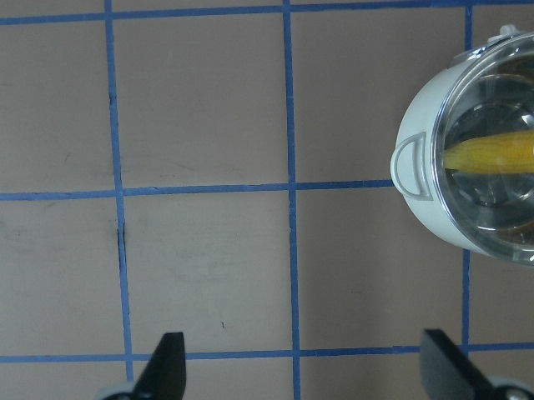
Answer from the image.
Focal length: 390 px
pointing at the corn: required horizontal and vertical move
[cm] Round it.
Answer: 25 to the right and 8 up
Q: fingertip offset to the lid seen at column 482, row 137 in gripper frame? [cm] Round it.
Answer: 24 to the right, 10 up and 30 forward
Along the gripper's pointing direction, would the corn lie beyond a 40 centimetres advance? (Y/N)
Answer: N
